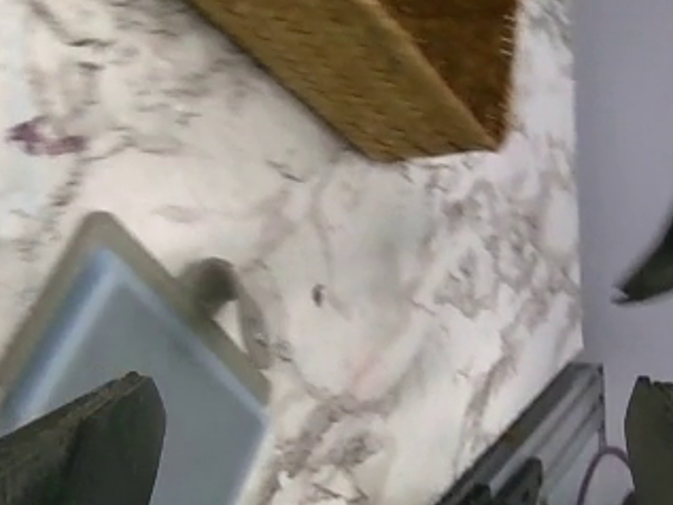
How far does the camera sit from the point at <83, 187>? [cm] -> 24.5 cm
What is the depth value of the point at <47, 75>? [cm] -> 23.5 cm
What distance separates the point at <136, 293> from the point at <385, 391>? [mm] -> 190 mm
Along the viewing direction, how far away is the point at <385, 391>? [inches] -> 16.1 in
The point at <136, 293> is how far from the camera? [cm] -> 24.6 cm
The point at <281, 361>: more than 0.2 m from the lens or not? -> Yes
